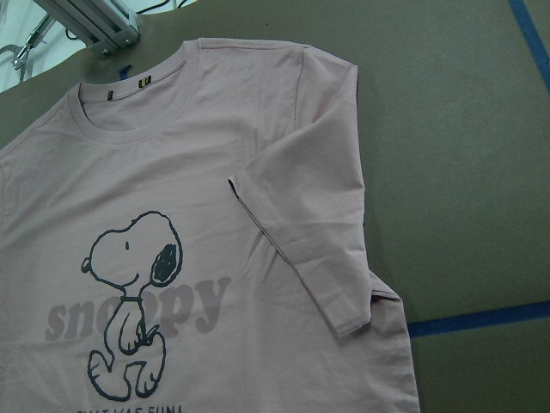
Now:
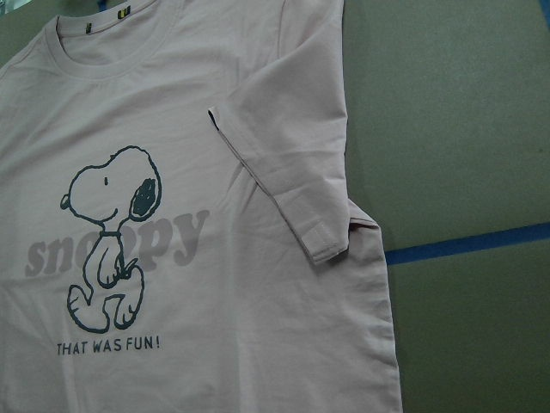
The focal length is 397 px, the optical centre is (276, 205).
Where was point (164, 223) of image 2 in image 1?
[185, 289]
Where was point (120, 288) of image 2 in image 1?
[142, 355]
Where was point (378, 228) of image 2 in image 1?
[400, 300]
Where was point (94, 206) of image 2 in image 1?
[115, 270]
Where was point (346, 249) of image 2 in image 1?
[369, 321]
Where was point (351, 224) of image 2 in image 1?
[373, 296]
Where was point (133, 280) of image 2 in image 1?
[155, 347]
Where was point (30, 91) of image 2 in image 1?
[52, 154]
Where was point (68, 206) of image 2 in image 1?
[89, 270]
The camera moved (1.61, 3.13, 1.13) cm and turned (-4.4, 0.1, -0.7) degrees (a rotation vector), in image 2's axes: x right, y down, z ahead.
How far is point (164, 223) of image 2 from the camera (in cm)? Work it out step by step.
Match in image 1: (185, 289)
Lens distortion: small
Corrected for the turn = (185, 289) rotated by (4.4, -0.1, 0.7) degrees = (185, 257)
Disparity in y = 257 - 223 = 34 px
Pixels from centre = 257 - 205 = 52 px
Depth = (focal length · move down - pixels from centre · move ahead) / disparity = (397 · 3.13 - 52 · 1.13) / 34 = (1242.61 - 58.76) / 34 = 1183.85 / 34 = 34.8 cm
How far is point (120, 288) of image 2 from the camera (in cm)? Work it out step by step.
Match in image 1: (142, 355)
Lens distortion: small
Corrected for the turn = (142, 355) rotated by (4.4, -0.1, 0.7) degrees = (143, 320)
Disparity in y = 320 - 288 = 32 px
Pixels from centre = 320 - 205 = 115 px
Depth = (focal length · move down - pixels from centre · move ahead) / disparity = (397 · 3.13 - 115 · 1.13) / 32 = (1242.61 - 129.95) / 32 = 1112.66 / 32 = 34.8 cm
